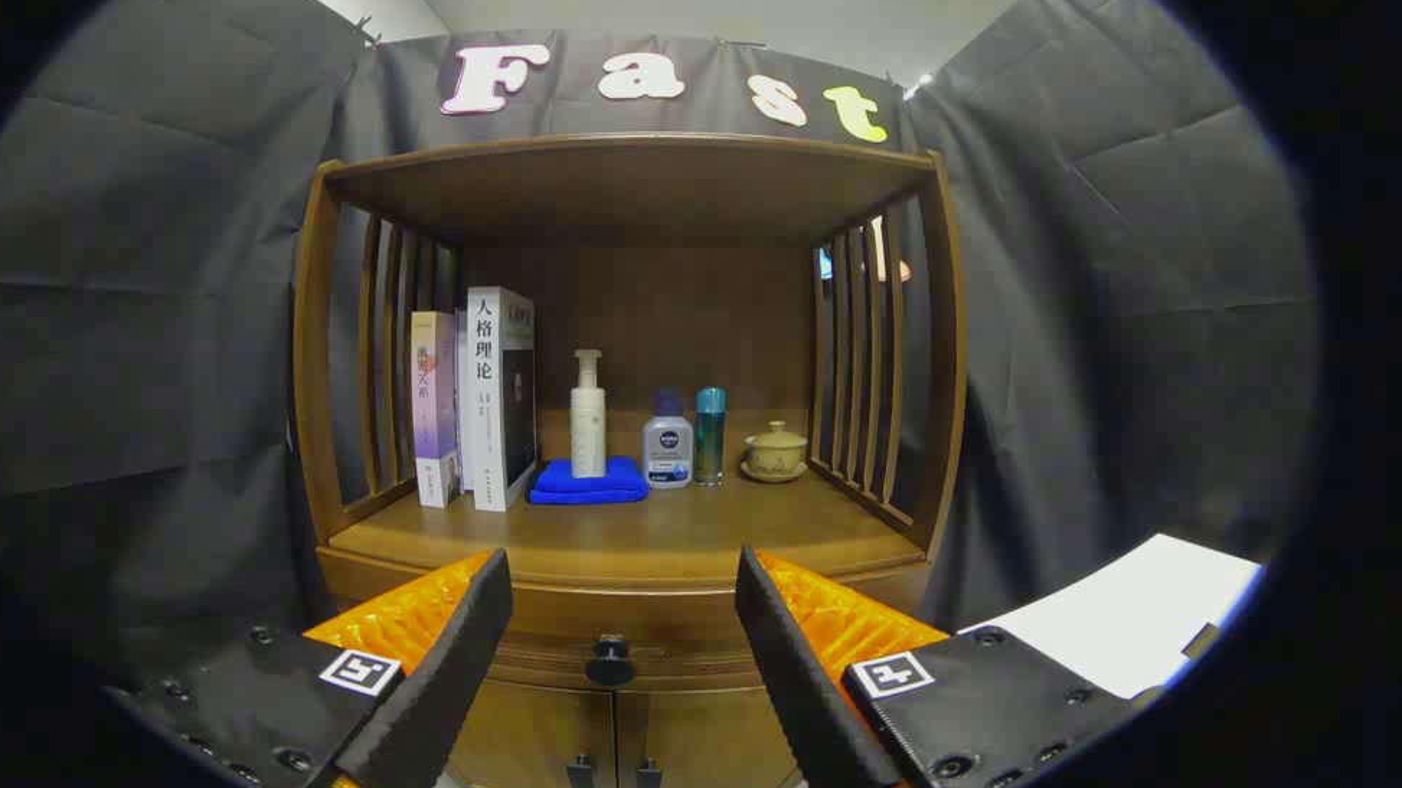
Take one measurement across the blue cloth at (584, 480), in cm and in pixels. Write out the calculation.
Physical span ≈ 12.1 cm
Edges: (536, 483), (642, 477)
Apparent span = √((642 − 536)² + (483 − 477)²) = 106 px
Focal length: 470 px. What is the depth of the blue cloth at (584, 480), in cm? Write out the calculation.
Distance = focal length × physical span / apparent span = 470 × 12.1 / 106 = 53.7 cm
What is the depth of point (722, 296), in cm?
67.0
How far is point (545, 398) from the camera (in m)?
0.67
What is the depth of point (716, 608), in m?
0.32
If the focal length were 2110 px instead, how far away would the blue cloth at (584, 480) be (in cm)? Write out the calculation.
Distance = focal length × physical span / apparent span = 2110 × 12.1 / 106 = 240.9 cm
